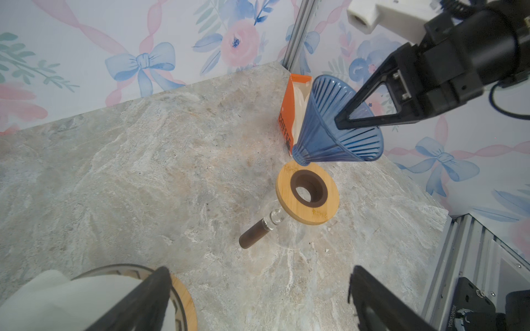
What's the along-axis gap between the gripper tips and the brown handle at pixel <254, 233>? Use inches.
5.8 in or so.

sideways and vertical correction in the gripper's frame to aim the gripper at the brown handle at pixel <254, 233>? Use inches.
Move the gripper 0.3 in left and 4.6 in down.

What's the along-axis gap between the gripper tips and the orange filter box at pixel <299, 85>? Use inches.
16.2 in or so.

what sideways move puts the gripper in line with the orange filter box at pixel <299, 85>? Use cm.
I'd say 9.5 cm right.

